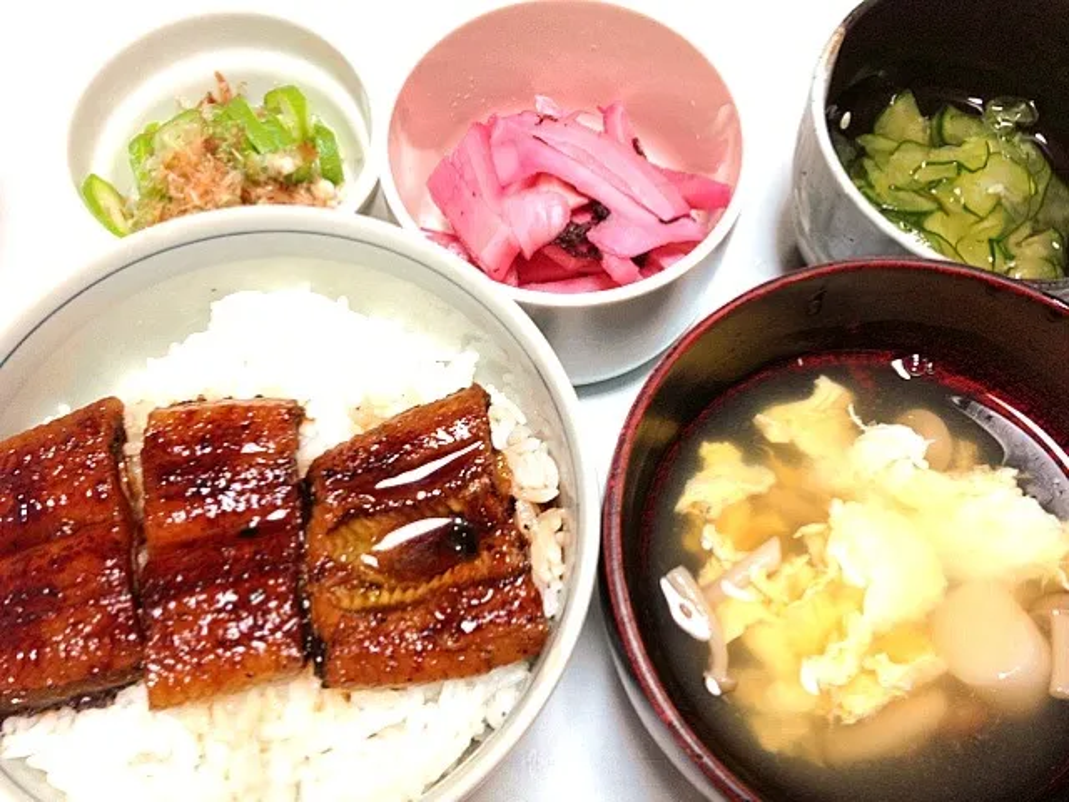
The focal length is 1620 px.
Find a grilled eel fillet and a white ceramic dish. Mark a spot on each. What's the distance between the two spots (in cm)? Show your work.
Grilled eel fillet: at (221, 547), depth ≈ 38.3 cm
White ceramic dish: at (191, 77), depth ≈ 50.4 cm
Offset across the image ≈ 14.0 cm
Depth offset = 50.4 - 38.3 = 12.1 cm
Straight-line distance = √(offset across the image² + depth offset²) = √(14.0² + 12.1²) = 18.5 cm
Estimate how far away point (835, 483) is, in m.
0.429
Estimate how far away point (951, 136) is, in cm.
48.5
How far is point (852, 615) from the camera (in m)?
0.409
